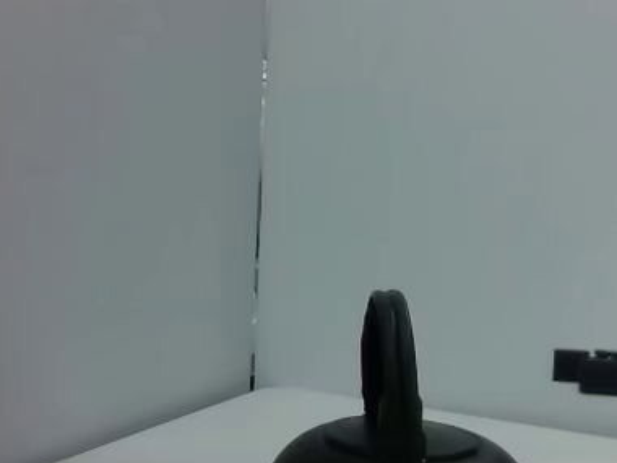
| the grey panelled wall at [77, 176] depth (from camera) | 71.0 centimetres |
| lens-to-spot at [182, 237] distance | 84.6 centimetres |
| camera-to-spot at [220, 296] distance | 91.1 centimetres |
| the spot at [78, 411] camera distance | 72.7 centimetres |
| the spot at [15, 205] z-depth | 65.2 centimetres |
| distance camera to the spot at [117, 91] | 75.0 centimetres |
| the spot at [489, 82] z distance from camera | 88.6 centimetres |
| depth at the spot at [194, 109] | 85.1 centimetres |
